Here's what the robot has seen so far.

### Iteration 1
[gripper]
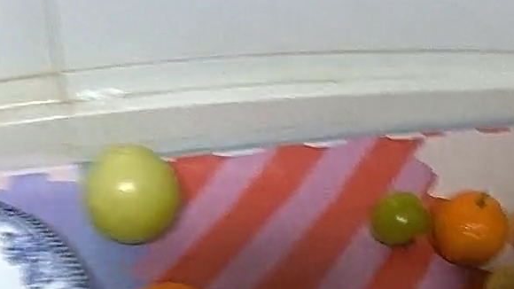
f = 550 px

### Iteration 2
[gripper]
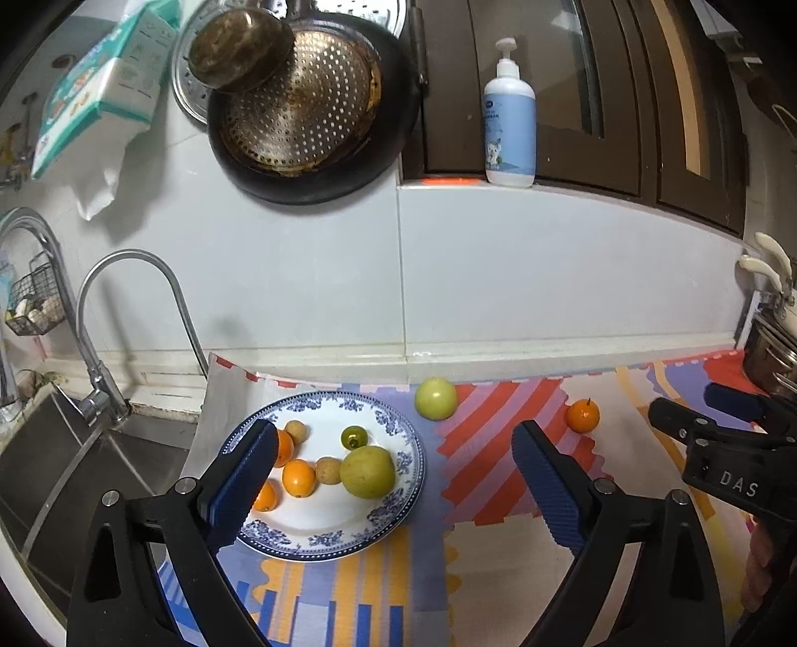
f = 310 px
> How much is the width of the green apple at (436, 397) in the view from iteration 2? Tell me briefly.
Around 4.9 cm, I'd say.
